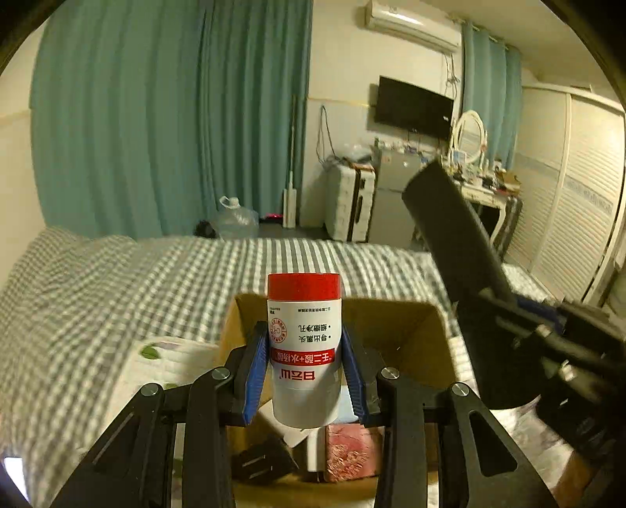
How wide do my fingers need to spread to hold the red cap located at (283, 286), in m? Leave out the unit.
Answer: 0.012
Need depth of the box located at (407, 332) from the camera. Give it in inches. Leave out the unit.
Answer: 10.8
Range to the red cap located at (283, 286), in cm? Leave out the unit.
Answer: 10.3
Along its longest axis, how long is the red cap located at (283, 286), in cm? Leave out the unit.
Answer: 3.3
